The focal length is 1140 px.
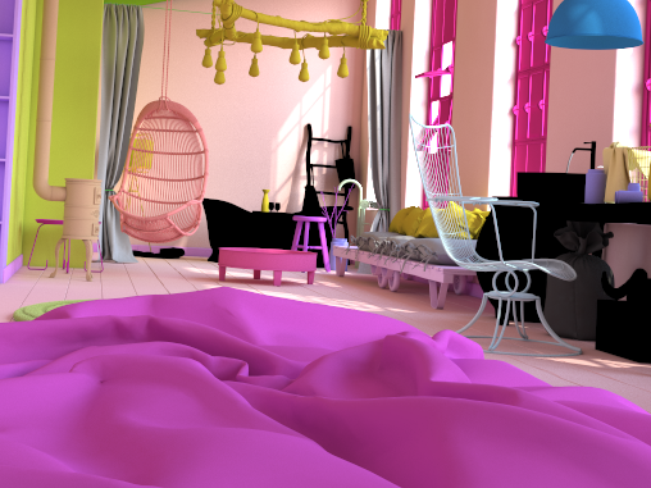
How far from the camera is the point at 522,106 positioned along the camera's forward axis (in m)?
9.68

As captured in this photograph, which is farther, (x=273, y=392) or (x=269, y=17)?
(x=269, y=17)

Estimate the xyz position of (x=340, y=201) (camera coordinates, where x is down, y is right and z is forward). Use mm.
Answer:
(-541, 184, 14497)

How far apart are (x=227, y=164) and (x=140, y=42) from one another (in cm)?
254

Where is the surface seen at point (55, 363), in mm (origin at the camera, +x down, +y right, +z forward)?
(209, -473, 1987)

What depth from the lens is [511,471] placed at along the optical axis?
55.5 inches

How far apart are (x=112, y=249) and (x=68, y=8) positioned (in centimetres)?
263

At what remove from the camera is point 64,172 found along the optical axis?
34.8ft

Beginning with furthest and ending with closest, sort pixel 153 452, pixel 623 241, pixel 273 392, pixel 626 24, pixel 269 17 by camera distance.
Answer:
pixel 269 17, pixel 623 241, pixel 626 24, pixel 273 392, pixel 153 452

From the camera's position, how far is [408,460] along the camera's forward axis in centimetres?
151

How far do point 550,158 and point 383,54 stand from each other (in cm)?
444

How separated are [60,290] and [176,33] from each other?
654cm

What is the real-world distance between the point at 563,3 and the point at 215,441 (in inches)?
211

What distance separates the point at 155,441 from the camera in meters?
1.42

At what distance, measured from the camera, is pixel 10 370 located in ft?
6.41

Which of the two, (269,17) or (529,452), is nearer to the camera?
(529,452)

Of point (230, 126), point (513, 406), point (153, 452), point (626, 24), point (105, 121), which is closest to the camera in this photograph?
point (153, 452)

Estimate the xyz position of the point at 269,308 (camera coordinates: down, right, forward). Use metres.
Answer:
(0.15, -0.13, 2.61)

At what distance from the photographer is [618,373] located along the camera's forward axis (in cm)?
542

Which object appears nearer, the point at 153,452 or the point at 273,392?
the point at 153,452

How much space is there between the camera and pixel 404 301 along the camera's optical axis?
29.4 feet

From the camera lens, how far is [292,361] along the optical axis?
2.09 metres

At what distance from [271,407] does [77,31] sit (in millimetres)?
9344
